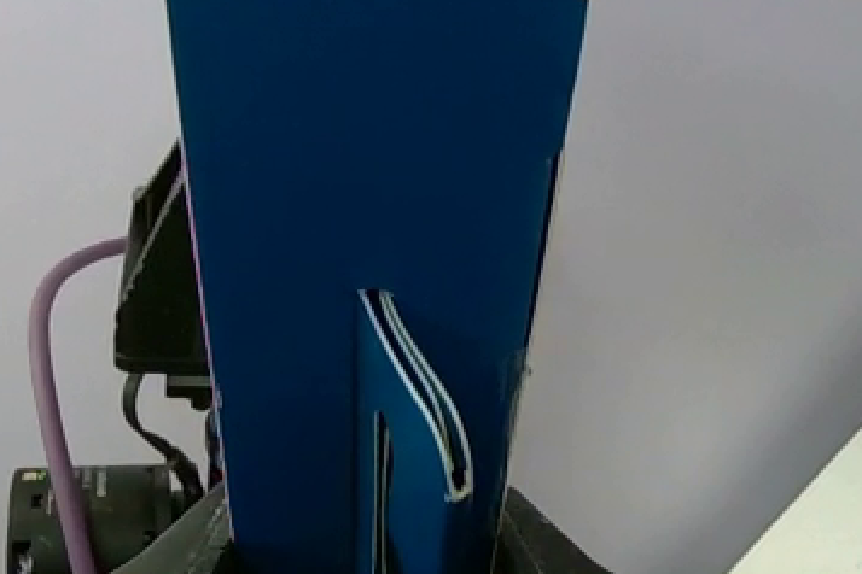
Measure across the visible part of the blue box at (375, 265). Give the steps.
Actual size: about 3.3 cm
Endpoints: (199, 265), (539, 265)
Size in the image = 539 - 199 = 340 px
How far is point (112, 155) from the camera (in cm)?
55.1
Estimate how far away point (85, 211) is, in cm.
55.7
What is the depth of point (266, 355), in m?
0.100
